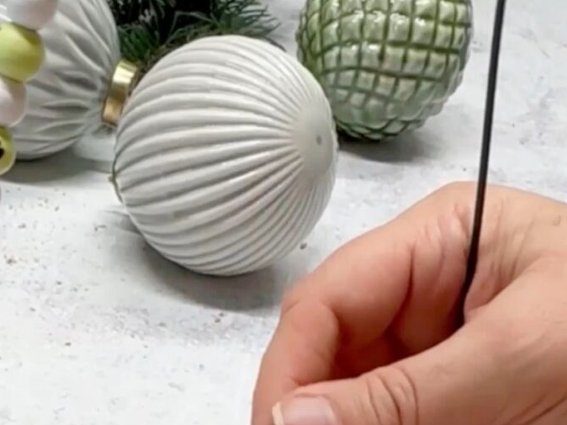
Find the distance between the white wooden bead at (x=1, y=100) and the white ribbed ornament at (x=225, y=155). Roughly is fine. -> Around 206 mm, point to point.
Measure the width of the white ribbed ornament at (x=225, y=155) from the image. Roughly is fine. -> It measures about 82 mm.
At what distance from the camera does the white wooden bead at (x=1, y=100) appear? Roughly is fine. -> That's 460 mm.
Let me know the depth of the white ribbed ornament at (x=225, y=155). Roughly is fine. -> Approximately 656 mm.
